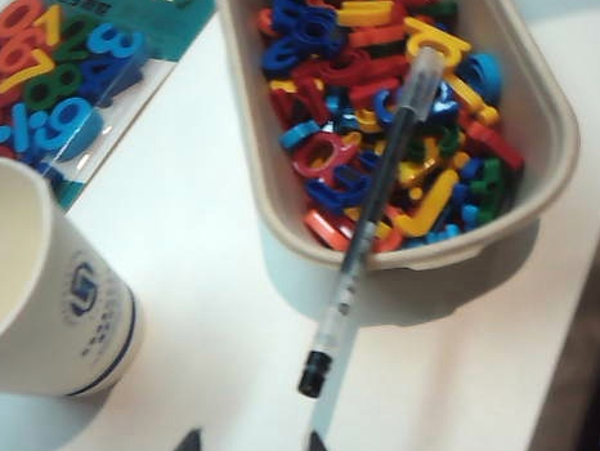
Q: From where this photo was taken, how far away is the pen at (372, 213)? Give it in centimeters. A rough figure will do.
A: Estimated at 19 cm.
Q: Find the depth of the spot at (309, 40). Give it in centimeters. A rough figure will do.
A: Around 25 cm.
Q: What is the range offset of the spot at (554, 4) behind the spot at (274, 318)? Give it in centimeters. A rough figure will do.
A: The spot at (554, 4) sits 4 cm further back.
Q: The tray at (556, 123) or the spot at (327, 317): which one is nearer the camera?
A: The spot at (327, 317) is the nearer one.
Q: Please estimate how far the tray at (556, 123) lies from the pen at (372, 213). Give it in centimeters. A rough figure will do.
A: roughly 7 cm
Q: which is deeper the spot at (116, 134) or the spot at (474, 423)
A: The spot at (116, 134) is deeper.
Q: Between the spot at (474, 423) and the spot at (274, 318), how far is it? Give it in centimeters. A rough figure will do.
A: The distance is about 9 cm.
Q: Find the depth of the spot at (477, 65). Give it in centimeters. A rough figure will do.
A: Roughly 24 cm.
